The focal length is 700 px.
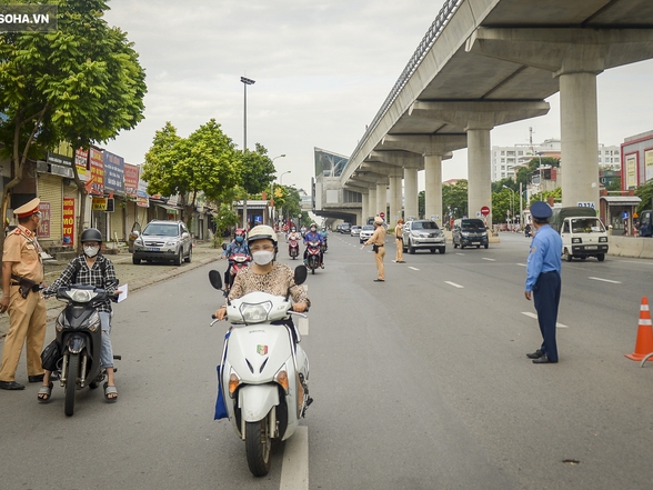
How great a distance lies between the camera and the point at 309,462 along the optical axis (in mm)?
4692

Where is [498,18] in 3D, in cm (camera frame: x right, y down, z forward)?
(717, -946, 2938)

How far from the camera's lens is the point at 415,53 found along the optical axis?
42022 millimetres

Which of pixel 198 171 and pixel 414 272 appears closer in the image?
pixel 414 272

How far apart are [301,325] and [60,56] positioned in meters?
10.1

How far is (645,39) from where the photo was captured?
1191 inches

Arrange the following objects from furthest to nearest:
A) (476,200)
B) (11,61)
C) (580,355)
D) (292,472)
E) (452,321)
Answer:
(476,200) > (11,61) > (452,321) > (580,355) > (292,472)

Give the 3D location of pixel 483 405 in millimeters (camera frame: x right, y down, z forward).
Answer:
(1365, 1389, 6110)

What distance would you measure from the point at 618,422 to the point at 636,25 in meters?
29.3

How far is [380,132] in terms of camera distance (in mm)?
66025

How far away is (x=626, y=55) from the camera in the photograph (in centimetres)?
3121

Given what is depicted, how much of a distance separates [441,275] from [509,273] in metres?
2.16

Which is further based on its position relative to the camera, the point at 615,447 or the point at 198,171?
the point at 198,171

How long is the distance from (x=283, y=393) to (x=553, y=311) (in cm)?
440

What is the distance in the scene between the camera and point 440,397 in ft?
21.1

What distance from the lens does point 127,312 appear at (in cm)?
1330

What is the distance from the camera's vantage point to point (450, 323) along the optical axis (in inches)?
439

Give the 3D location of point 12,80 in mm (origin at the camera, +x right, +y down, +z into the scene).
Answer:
(-7582, -3973, 17092)

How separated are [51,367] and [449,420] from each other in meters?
3.46

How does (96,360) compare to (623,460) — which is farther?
(96,360)

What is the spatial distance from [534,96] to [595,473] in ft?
151

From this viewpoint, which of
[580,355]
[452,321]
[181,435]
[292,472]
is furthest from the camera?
[452,321]

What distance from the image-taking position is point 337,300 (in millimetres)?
14702
